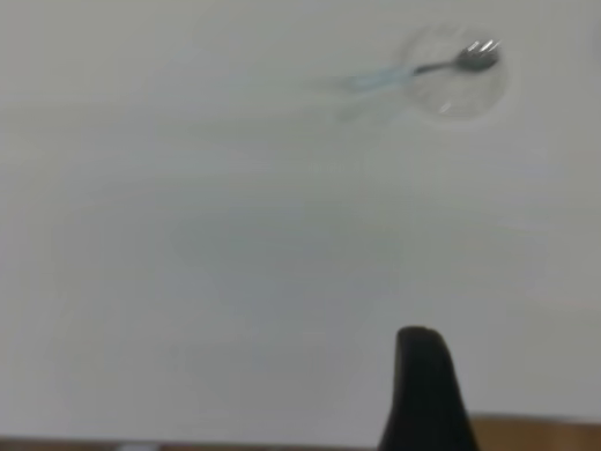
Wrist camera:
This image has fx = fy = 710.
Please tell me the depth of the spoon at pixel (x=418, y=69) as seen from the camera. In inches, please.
23 inches or so.
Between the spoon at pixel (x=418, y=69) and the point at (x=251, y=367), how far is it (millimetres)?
I get 275 millimetres.
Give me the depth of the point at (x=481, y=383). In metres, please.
Close to 0.47 metres.
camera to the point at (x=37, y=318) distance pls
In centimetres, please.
The camera is 48 centimetres from the point at (x=37, y=318).
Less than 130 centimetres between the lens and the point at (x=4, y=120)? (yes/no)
yes
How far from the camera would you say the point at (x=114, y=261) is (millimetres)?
It's about 500 millimetres away.
